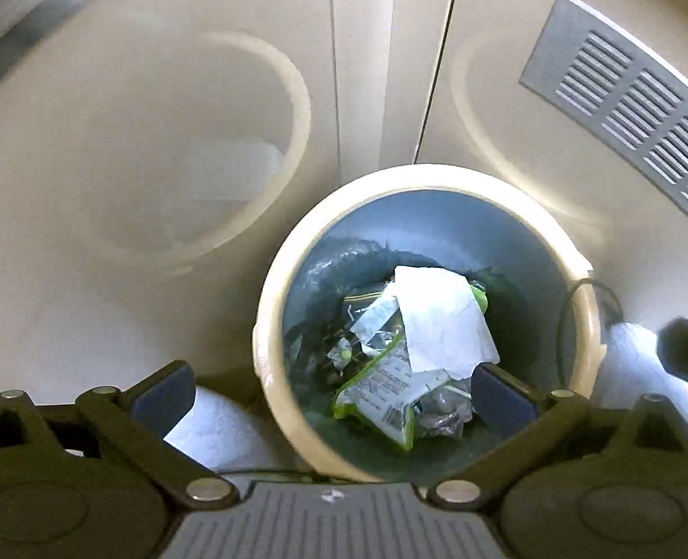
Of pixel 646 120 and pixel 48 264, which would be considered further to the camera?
pixel 646 120

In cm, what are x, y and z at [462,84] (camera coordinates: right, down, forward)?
(9.3, -15.0, 29.6)

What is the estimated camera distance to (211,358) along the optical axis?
400 mm

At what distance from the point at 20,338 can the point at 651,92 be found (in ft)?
1.201

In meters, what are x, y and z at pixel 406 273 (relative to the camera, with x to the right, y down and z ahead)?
(0.077, -0.008, 0.522)

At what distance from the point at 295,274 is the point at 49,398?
0.214 meters

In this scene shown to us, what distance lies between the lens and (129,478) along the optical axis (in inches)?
2.31

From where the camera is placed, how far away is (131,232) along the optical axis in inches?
7.76

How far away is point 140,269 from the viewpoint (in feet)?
0.727

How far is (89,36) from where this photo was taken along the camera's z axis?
4.25 inches

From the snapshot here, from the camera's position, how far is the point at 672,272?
283 mm

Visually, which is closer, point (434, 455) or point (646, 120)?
point (646, 120)

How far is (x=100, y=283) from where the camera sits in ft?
0.645

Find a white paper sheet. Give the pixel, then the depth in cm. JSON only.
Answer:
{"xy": [445, 317], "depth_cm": 48.8}

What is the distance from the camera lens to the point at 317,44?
9.00 inches

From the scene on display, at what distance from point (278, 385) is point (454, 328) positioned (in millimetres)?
240

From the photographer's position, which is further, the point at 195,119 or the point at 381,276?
the point at 381,276

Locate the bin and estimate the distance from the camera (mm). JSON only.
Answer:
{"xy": [593, 317], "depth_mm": 322}

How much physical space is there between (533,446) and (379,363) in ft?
1.333
